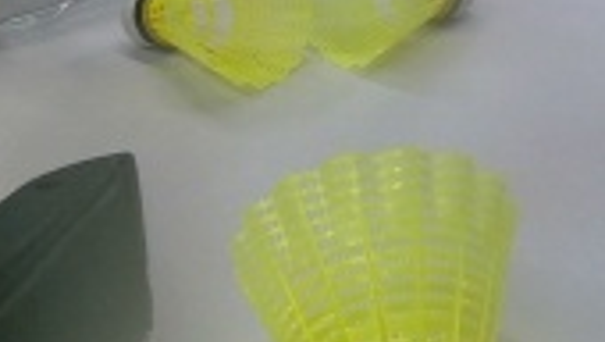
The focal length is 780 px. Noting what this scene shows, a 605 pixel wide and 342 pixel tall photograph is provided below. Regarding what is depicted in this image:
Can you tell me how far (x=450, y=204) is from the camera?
15.6 cm

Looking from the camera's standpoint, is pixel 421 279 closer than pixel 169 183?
Yes

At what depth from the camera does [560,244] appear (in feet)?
0.720

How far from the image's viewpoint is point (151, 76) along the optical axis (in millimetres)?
334

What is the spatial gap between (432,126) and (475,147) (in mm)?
21

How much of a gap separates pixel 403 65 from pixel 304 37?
1.79 inches

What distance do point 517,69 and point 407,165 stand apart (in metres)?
0.175

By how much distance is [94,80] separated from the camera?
13.22 inches

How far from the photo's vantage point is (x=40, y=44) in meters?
0.370

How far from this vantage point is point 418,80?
1.025 ft

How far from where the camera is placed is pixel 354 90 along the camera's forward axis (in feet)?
1.015

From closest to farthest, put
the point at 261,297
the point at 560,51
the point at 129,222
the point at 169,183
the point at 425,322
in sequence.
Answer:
1. the point at 129,222
2. the point at 425,322
3. the point at 261,297
4. the point at 169,183
5. the point at 560,51

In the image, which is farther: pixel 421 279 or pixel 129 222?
pixel 421 279

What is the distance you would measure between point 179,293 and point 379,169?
8.6 centimetres

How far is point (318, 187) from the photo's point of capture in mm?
158

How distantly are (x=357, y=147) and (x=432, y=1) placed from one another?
3.93 inches

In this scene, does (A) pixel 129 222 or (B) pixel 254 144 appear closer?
(A) pixel 129 222

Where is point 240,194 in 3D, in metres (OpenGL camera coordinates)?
(-0.019, -0.007, -0.257)

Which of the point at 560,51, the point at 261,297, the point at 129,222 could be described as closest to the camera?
the point at 129,222

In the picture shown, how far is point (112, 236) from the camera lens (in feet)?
0.264

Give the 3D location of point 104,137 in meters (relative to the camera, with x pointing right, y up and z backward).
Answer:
(-0.070, 0.013, -0.296)

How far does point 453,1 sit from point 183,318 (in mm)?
205

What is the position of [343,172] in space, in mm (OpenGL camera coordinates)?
(9, 0, -157)
